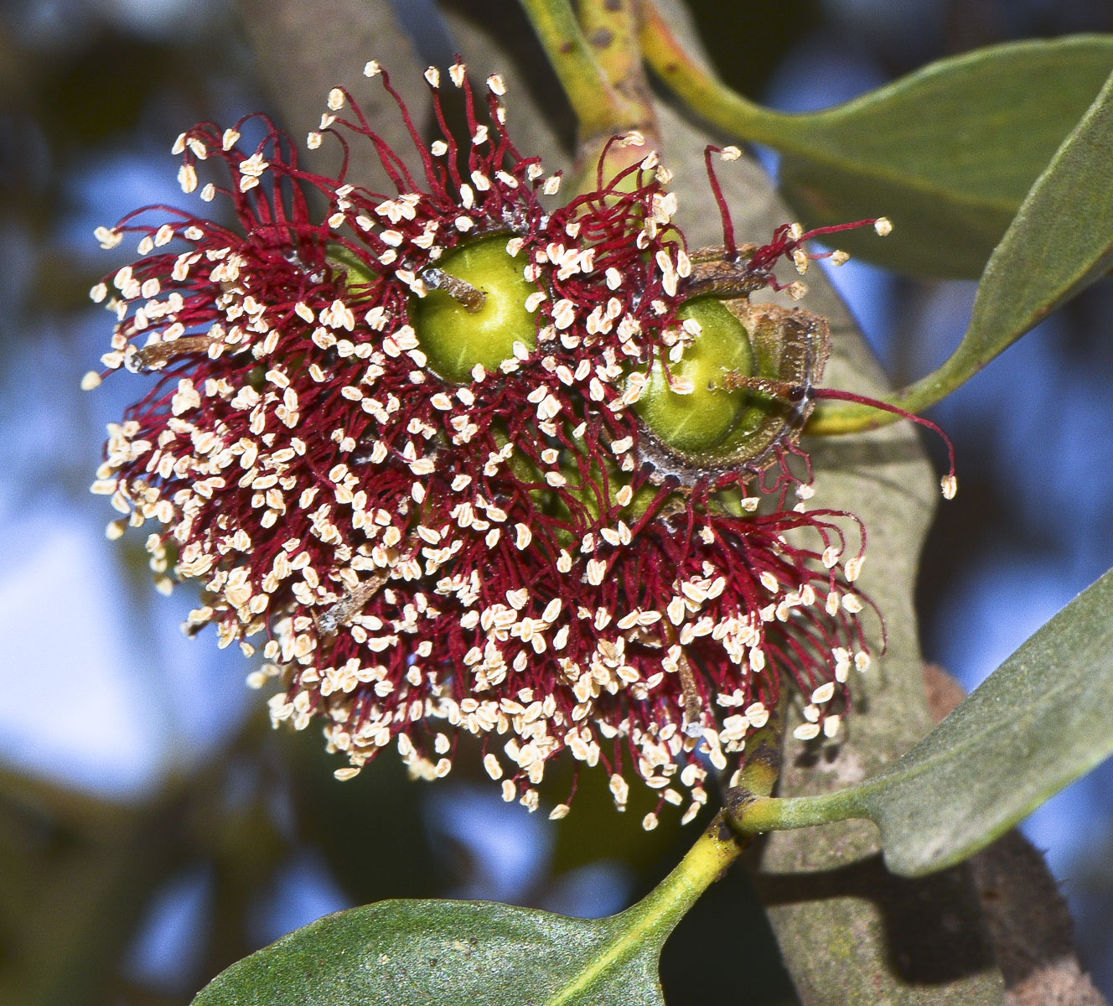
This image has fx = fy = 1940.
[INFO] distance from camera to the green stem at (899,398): 15.1 cm
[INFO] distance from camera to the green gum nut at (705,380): 14.4 cm
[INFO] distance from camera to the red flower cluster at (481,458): 14.7 cm
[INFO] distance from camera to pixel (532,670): 15.2 cm
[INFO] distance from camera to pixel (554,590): 15.0 cm
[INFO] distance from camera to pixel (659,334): 14.3 cm
